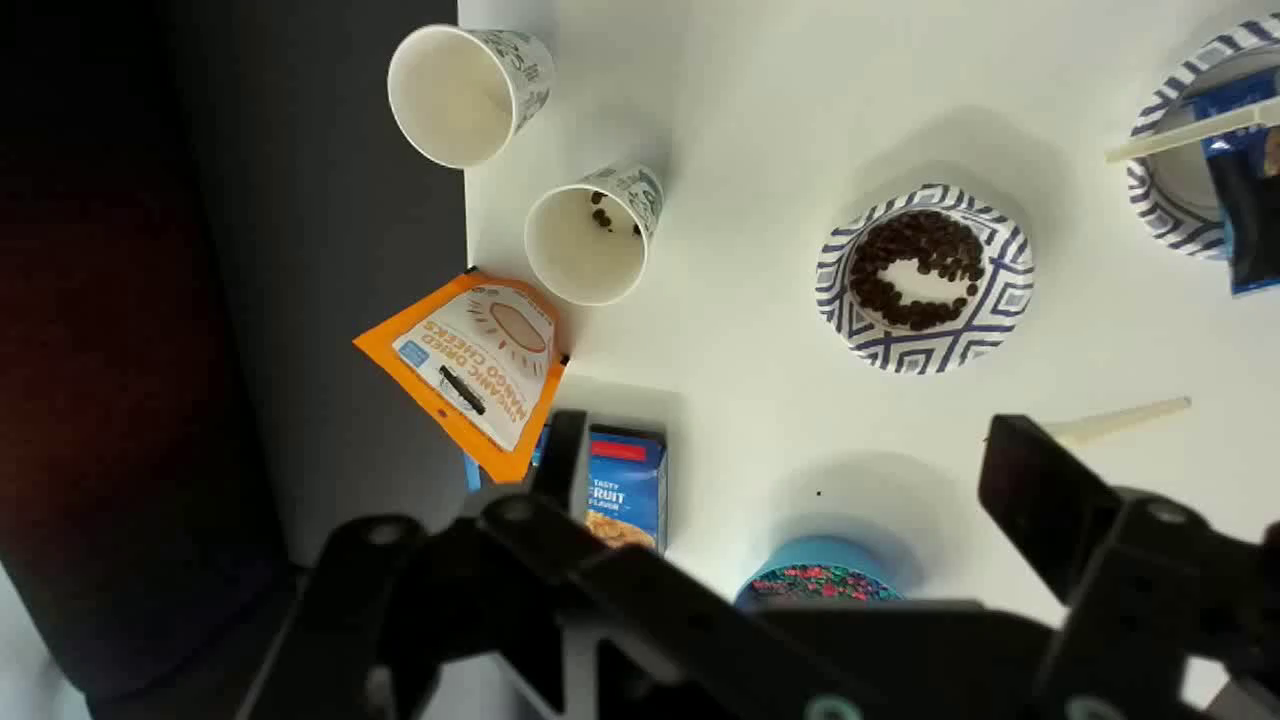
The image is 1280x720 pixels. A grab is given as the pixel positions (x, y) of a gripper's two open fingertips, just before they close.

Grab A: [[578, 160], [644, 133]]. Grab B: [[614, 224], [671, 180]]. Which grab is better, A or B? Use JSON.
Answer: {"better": "B", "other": "slips"}

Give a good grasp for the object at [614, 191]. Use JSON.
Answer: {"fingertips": [[599, 206], [664, 181]]}

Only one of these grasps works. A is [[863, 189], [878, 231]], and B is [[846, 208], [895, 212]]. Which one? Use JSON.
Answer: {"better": "A", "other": "too_narrow"}

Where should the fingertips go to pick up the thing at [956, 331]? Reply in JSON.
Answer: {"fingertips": [[973, 261], [1041, 247]]}

